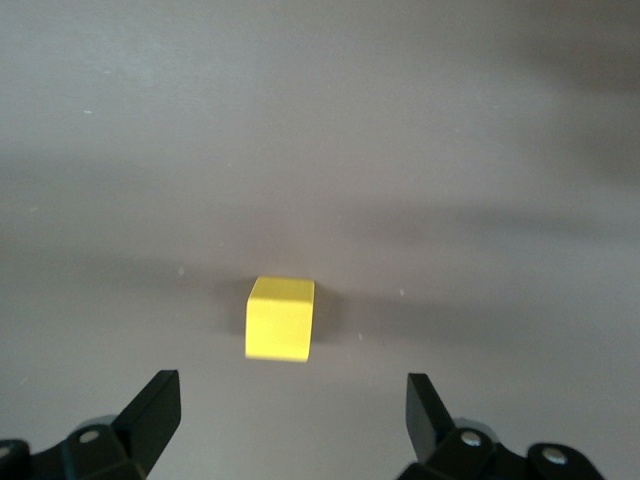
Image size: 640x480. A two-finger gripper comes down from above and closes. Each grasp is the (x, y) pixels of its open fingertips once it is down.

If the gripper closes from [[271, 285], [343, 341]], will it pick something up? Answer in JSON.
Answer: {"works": false, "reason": "finger_hits_object"}

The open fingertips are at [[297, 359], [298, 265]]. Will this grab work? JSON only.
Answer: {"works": true}

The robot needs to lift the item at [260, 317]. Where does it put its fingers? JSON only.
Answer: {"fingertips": [[239, 309], [324, 316]]}

